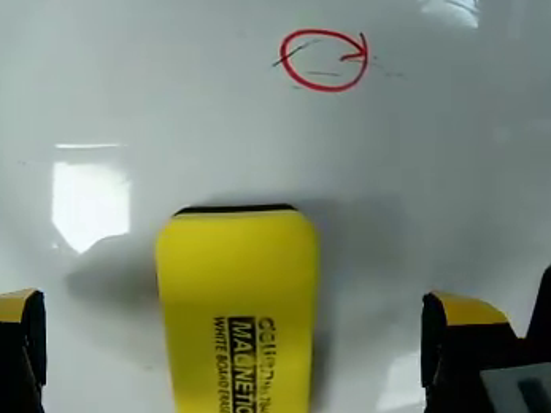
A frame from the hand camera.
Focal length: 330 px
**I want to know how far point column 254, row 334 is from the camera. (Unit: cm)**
10.2 centimetres

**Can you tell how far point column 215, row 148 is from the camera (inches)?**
4.7 inches

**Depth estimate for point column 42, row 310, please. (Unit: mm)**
82 millimetres

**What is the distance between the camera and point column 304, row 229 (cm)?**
10.0 centimetres

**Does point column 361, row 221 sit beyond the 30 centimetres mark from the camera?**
no

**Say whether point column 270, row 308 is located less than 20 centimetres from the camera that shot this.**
yes

